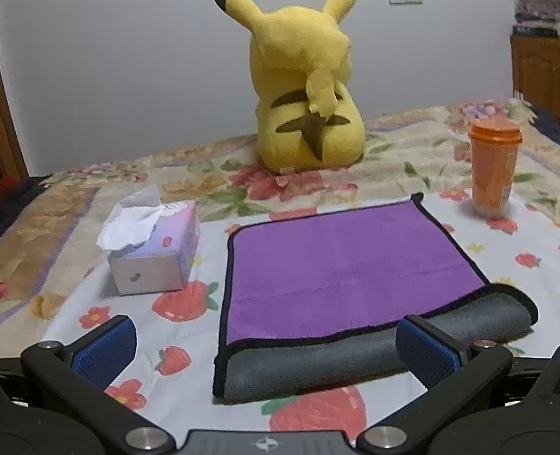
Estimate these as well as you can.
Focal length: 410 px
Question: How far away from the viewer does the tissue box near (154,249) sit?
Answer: Maybe 469 millimetres.

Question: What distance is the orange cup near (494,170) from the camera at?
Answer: Approximately 521 millimetres.

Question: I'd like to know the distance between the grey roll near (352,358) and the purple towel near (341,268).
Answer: That's roughly 164 millimetres.

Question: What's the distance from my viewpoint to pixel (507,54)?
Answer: Estimated at 1747 millimetres.

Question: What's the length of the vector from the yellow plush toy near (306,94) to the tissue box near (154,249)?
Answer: That's roughly 474 millimetres.

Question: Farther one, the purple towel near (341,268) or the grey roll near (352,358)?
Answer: The purple towel is more distant.

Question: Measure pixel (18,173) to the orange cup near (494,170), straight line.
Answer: Somewhere around 2030 millimetres.

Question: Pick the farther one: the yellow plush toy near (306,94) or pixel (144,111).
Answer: Pixel (144,111) is the more distant one.

